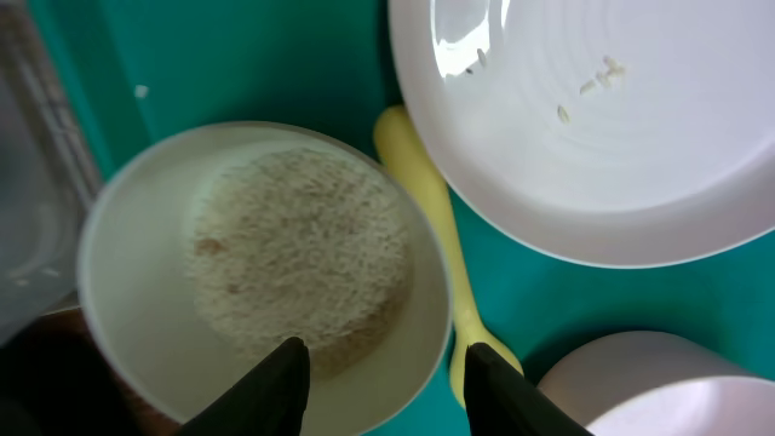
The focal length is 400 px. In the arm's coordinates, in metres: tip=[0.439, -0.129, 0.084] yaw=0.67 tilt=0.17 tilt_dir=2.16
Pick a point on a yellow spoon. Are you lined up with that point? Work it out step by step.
Yellow spoon: at (426, 193)
Going straight down, the gripper lands at: (383, 259)
Error right in the picture ≈ 0.018 m
Error up in the picture ≈ 0.026 m
Picture right, in the arm's axes = (cos(yaw), sin(yaw)) = (cos(0.67), sin(0.67)) = (0.784, 0.621)
Picture up, in the arm's axes = (-sin(yaw), cos(yaw)) = (-0.621, 0.784)
Move = error right × picture right + error up × picture up = 0.018 × (0.784, 0.621) + 0.026 × (-0.621, 0.784) = (-0.002, 0.032) m
New position = tip + move = (0.439, -0.129) + (-0.002, 0.032) = (0.437, -0.097) m
Distance to move = √((-0.002)² + 0.032²) = 0.032 m
Lined up (within 0.02 m)? 0.032 ≥ 0.02, so no
